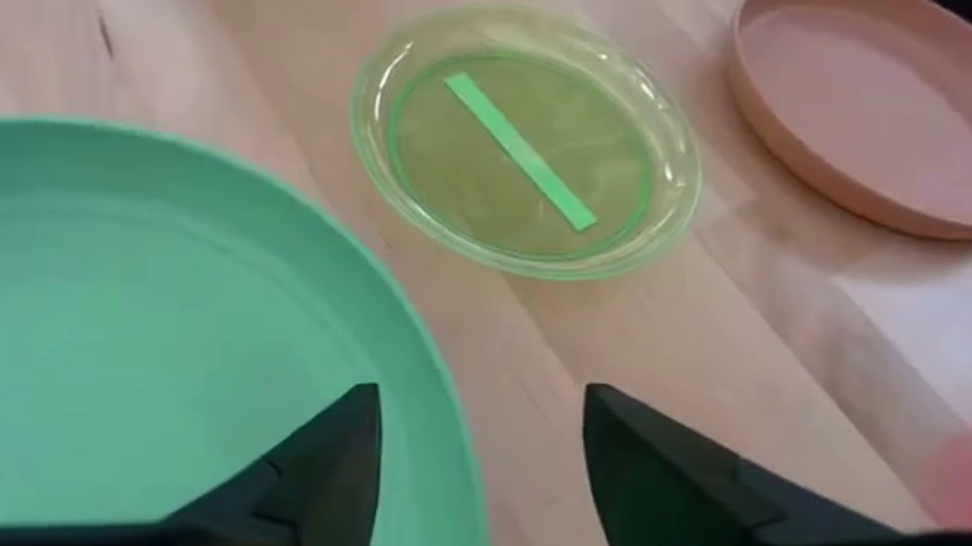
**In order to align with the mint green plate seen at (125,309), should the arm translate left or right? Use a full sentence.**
Aligning the TCP with the mint green plate seen at (125,309) requires a shift to the left.

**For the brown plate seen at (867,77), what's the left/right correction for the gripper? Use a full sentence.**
Centering the tool tip on the brown plate seen at (867,77) calls for a sideways translation of 24.2 cm right.

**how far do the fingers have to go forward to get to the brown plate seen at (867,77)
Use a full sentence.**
Along the gripper's pointing direction, the brown plate seen at (867,77) lies ahead of the fingertips by 26.8 cm.

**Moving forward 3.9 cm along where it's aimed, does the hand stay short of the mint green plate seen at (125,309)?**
Yes

